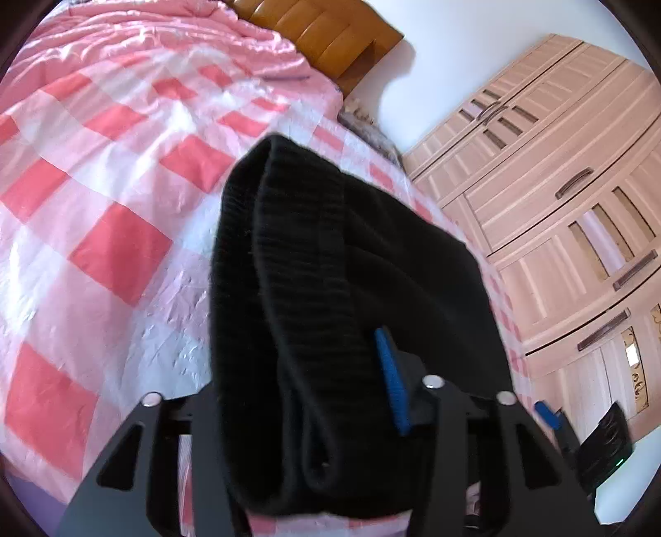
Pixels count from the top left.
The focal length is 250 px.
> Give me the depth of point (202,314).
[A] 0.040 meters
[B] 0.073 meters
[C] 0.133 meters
[C] 0.133 meters
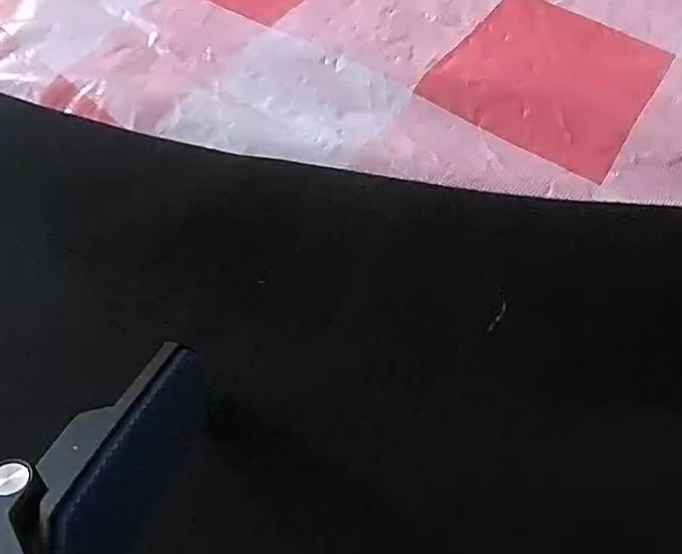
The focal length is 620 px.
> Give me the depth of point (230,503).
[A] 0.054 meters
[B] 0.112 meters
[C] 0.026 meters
[B] 0.112 meters
